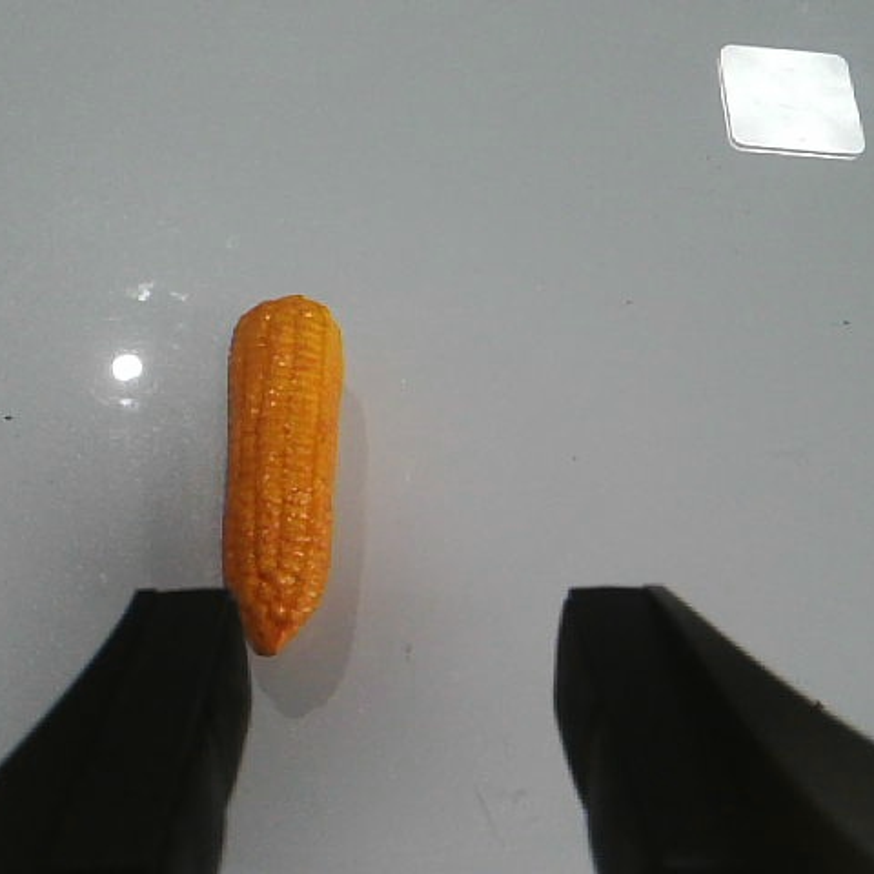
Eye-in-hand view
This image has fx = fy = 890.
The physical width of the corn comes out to 3.8 cm.
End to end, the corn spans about 13.3 cm.
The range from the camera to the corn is 33.9 cm.
